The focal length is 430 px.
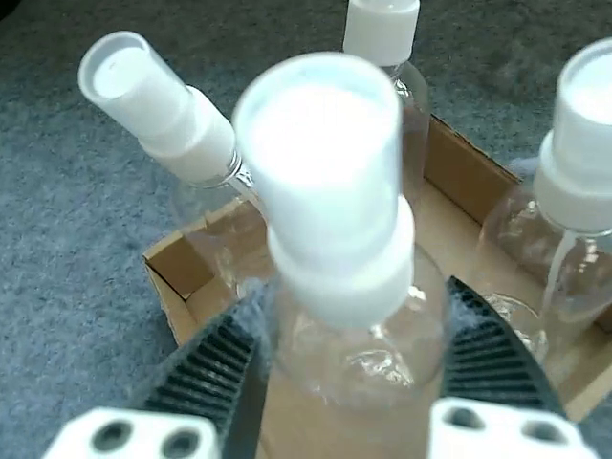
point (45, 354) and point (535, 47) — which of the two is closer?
point (45, 354)

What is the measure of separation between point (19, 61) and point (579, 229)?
44.1 cm

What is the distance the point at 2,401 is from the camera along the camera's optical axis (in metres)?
0.21

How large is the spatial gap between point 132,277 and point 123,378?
55 mm

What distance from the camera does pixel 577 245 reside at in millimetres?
112

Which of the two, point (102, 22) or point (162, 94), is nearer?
point (162, 94)

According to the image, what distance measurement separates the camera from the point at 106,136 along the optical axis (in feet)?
1.01

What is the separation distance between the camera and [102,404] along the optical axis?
0.20 meters

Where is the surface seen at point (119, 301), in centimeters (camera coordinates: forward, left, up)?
(23.4, 10.0, -4.0)

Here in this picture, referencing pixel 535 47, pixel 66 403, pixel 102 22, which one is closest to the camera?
pixel 66 403

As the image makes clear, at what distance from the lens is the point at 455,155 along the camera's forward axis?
0.699 feet

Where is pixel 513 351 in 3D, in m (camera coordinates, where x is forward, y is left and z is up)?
(0.091, -0.044, -0.026)

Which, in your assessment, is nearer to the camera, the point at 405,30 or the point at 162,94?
the point at 162,94

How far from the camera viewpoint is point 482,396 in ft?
0.27

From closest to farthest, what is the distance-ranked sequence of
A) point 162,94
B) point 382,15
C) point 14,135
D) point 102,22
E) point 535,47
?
point 162,94, point 382,15, point 535,47, point 14,135, point 102,22

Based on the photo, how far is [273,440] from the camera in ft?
0.61

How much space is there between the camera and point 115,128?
0.31m

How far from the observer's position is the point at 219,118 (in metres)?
0.12

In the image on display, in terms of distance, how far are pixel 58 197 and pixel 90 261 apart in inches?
2.44

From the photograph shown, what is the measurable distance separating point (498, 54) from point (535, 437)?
278 millimetres

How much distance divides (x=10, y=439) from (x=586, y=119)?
0.840 feet

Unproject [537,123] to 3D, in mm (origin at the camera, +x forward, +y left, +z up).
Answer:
(254, -136, 61)

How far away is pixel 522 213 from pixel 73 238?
9.67 inches
